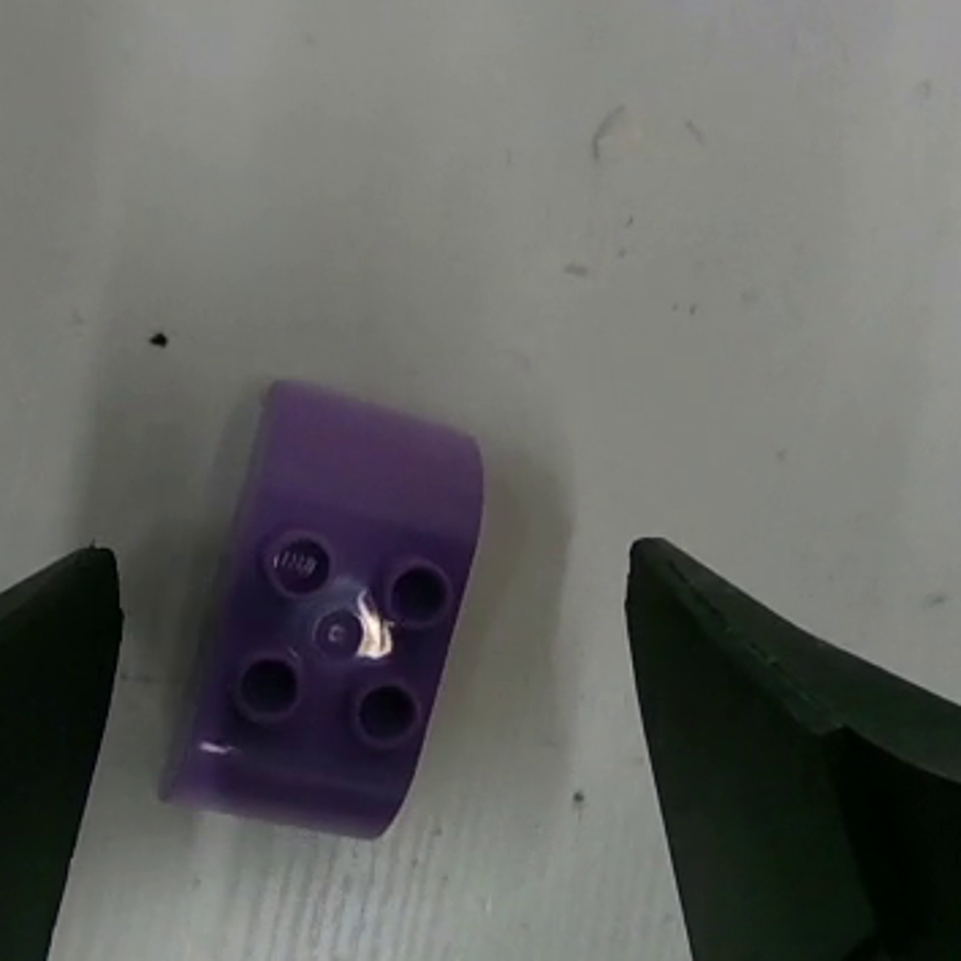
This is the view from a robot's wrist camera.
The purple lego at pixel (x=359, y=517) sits 10 mm from the gripper's fingertips.
